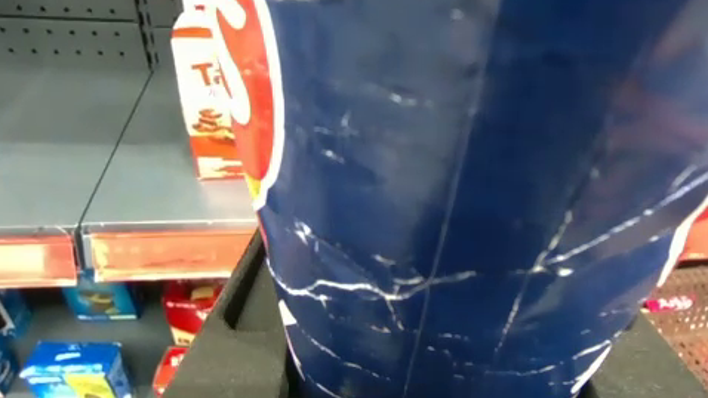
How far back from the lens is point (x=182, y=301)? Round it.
68 centimetres
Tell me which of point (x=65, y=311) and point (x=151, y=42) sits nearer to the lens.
Point (x=151, y=42)
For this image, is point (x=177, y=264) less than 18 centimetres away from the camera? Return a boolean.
False
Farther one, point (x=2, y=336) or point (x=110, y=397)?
Point (x=2, y=336)
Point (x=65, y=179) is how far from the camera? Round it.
44 centimetres
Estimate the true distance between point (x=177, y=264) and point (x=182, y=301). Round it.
30 centimetres
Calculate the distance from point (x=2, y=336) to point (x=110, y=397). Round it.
24 centimetres
